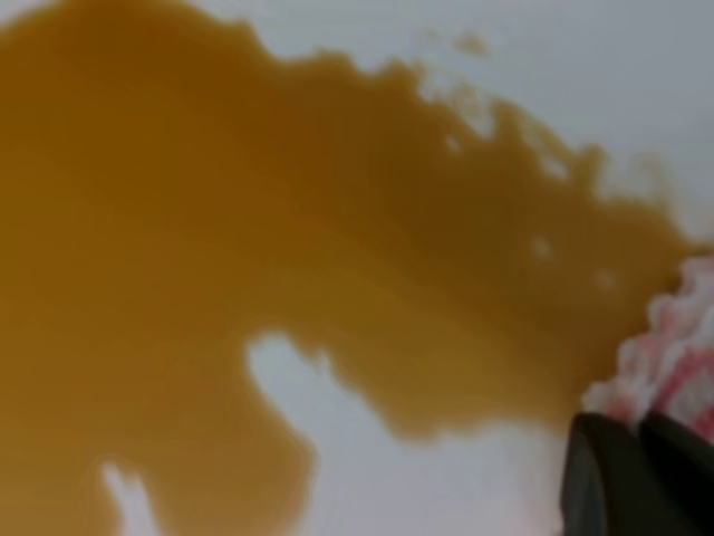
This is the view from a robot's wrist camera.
does the camera sit more than 0.06 meters from pixel <705, 104>
Reply YES or NO. Answer: YES
Give me the depth of pixel <712, 192>. Measure in metres. Answer: 0.145
So how far away from us is pixel <708, 141> in this picture? Measure in metres. Answer: 0.147
Q: distance between pixel <708, 141> and pixel <712, 192>? Measure in metres. Answer: 0.012
